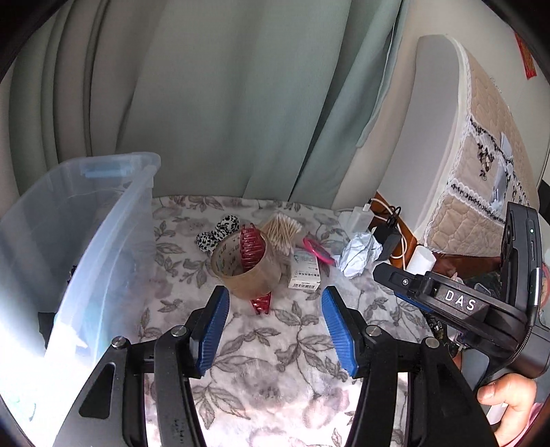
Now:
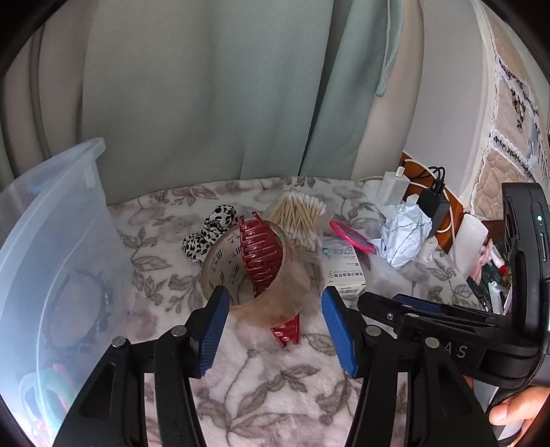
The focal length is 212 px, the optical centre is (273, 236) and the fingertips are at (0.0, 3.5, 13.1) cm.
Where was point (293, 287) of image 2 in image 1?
[269, 277]
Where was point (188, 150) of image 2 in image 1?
[207, 168]
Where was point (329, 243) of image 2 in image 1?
[300, 252]
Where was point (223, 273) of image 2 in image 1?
[224, 261]
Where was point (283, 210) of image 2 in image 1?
[271, 225]
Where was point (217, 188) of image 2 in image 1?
[224, 202]
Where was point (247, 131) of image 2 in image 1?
[254, 162]
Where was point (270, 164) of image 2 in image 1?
[268, 188]
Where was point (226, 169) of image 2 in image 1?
[233, 187]
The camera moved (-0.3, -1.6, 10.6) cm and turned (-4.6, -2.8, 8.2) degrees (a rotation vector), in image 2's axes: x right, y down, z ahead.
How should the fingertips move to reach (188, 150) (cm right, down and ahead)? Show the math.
In image 1: (207, 168)
Lens distortion: too large to triangulate
Depth by eye ≈ 28.9 cm
Right of the camera ≈ -13.2 cm
Down from the camera ≈ -13.4 cm
From the fingertips = (right, down, depth) - fingertips = (-13.2, -13.4, 28.9) - (0.0, 3.5, 13.1) = (-13.2, -16.9, 15.8) cm
Between the fingers? no
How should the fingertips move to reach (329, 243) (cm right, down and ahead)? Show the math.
In image 1: (300, 252)
Lens distortion: too large to triangulate
Depth by eye ≈ 23.8 cm
Right of the camera ≈ 6.5 cm
Down from the camera ≈ 0.8 cm
From the fingertips = (right, down, depth) - fingertips = (6.5, 0.8, 23.8) - (0.0, 3.5, 13.1) = (6.5, -2.7, 10.7) cm
Between the fingers? no
